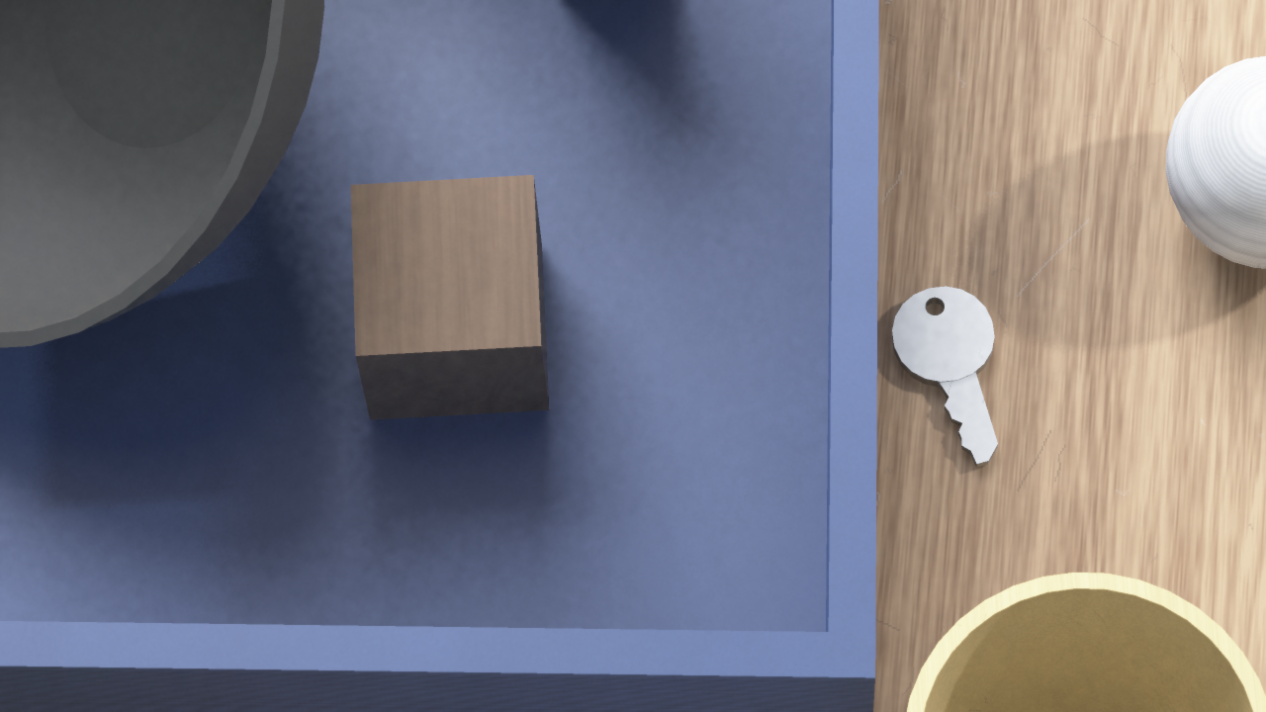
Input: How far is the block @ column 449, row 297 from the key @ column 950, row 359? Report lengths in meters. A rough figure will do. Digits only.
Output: 0.11
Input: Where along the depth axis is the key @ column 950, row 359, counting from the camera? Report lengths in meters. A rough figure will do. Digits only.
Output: 1.00
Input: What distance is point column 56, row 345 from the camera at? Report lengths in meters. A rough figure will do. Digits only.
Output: 1.00
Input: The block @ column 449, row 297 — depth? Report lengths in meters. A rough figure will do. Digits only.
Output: 0.97
